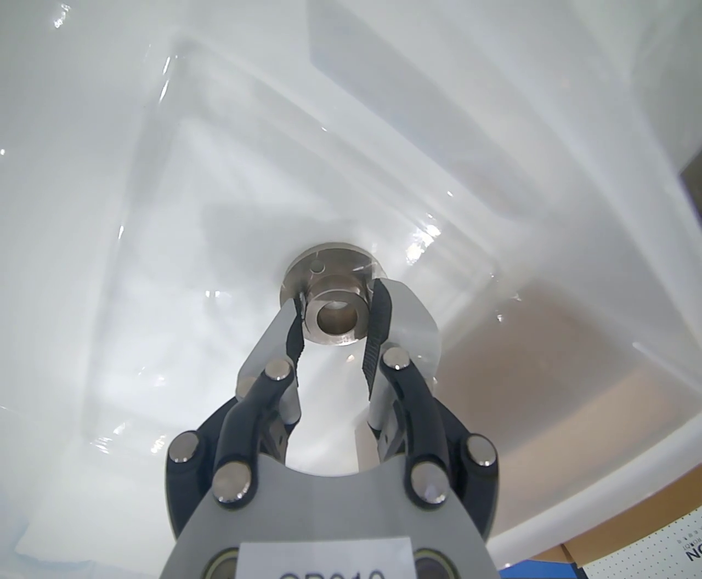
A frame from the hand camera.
Prompt: Not the pixel distance, the real one: how far is the surface at (262, 314) from the flanged metal bushing located at (329, 268)?
[A] 0.04 m
[B] 0.06 m
Response: [B]

Prompt: What's the distance from my viewpoint to the surface at (262, 314)?
[A] 0.16 m
[B] 0.33 m
[C] 0.07 m
Response: [A]

Prompt: The flanged metal bushing located at (329, 268) is how far from the camera?
[A] 0.06 m
[B] 0.12 m
Response: [B]

Prompt: Say the depth of the surface at (81, 491).
[A] 0.15 m
[B] 0.25 m
[C] 0.09 m
[D] 0.05 m
Response: [B]

Prompt: Is the surface at (243, 114) or the surface at (148, 375) the nearer one?
[A] the surface at (148, 375)
[B] the surface at (243, 114)
Response: [B]

Prompt: How far from the camera would you say the surface at (560, 21) is?
[A] 0.16 m
[B] 0.09 m
Response: [B]

Prompt: What's the depth to the surface at (85, 140)?
[A] 0.93 m
[B] 0.22 m
[C] 0.10 m
[D] 0.45 m
Response: [C]

Prompt: The surface at (611, 141) closer than 0.2 m to the lens?
[A] No
[B] Yes
Response: [B]

